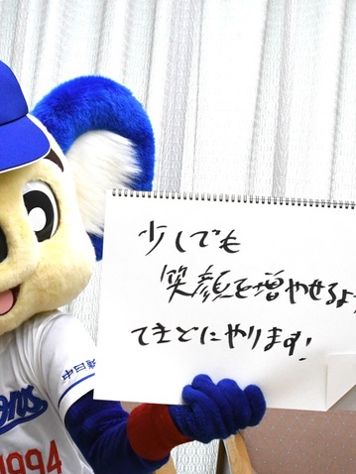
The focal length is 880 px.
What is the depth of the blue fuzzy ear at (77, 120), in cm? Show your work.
Edge pixels: (31, 110), (154, 174)
True size ≈ 25.7 cm
Size in pixels = √((154 - 31)² + (174 - 110)²) = 139 px
Depth = focal length · true size / size in pixels = 880 · 25.7 / 139 = 162.7 cm
